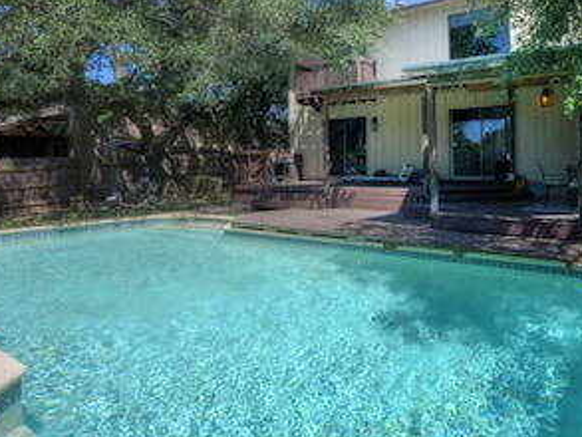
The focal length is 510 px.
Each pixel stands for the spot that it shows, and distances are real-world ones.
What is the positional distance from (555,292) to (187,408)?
4827 mm

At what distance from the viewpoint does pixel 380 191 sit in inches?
511

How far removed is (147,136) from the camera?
1918 cm

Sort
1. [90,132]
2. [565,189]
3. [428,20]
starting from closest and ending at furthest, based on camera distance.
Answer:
[565,189], [428,20], [90,132]

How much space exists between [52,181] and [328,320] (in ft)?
43.7

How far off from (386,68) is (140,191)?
9386 millimetres

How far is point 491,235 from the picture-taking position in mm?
8925

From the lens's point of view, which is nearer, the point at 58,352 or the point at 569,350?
the point at 569,350

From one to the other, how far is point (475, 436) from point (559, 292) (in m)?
3.55

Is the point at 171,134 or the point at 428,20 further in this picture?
the point at 171,134

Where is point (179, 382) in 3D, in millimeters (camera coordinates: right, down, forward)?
(-952, 1478, 5283)

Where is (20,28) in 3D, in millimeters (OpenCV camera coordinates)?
(-5700, -4229, 11814)

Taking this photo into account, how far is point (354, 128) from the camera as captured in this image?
16.6 meters

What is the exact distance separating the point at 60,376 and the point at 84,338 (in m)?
1.01

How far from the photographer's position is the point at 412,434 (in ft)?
13.1

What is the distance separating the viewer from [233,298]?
25.4 ft

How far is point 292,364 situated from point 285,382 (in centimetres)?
39

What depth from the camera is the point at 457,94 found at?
1369 centimetres

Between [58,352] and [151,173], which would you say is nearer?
[58,352]

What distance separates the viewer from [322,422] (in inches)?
171

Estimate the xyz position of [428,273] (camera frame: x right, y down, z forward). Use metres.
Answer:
(2.31, 0.87, 8.21)

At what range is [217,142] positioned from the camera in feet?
74.3

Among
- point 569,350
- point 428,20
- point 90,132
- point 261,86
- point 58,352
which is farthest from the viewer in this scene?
point 261,86
